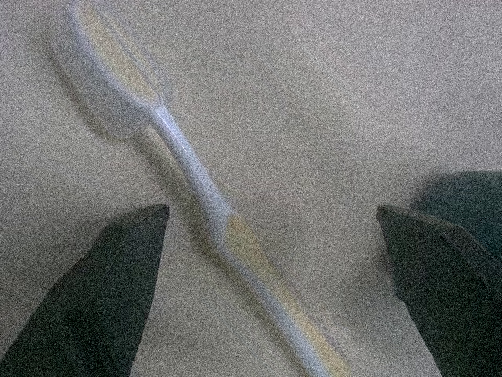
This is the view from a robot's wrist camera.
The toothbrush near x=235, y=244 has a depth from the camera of 4 inches.
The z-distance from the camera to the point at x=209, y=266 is 4 inches.
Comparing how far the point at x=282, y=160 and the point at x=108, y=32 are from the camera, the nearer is the point at x=108, y=32.
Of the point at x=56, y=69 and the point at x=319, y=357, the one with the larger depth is the point at x=319, y=357.
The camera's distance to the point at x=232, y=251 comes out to 4 inches.
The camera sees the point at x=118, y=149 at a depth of 4 inches.
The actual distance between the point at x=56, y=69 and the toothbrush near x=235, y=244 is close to 3 inches.
